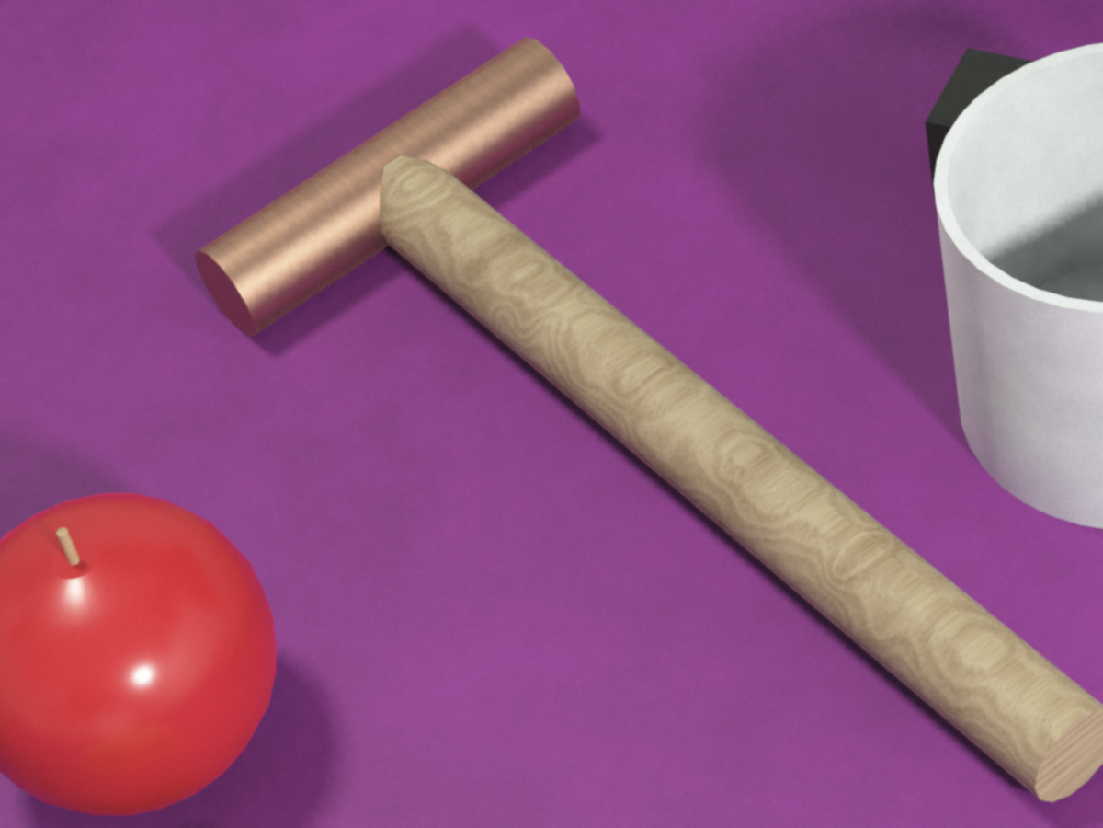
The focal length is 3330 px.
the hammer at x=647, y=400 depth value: 81 centimetres
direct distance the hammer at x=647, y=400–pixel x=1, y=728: 18 centimetres
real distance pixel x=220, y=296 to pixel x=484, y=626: 13 centimetres
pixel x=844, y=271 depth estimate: 87 centimetres
